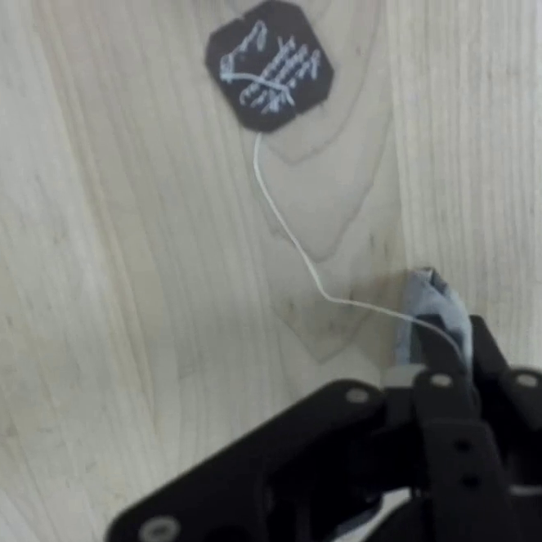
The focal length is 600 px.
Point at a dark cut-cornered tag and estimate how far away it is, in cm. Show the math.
Location: (270, 68)
Endpoints: (223, 93), (316, 37)
Apparent span = √((316 − 223)² + (93 − 37)²) = 109 px
Actual span ≈ 2.8 cm
Depth = focal length × actual span / apparent span = 600 × 2.8 / 109 = 15.4 cm
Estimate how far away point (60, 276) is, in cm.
16.4
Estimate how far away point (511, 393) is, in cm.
12.4
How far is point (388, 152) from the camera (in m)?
0.169
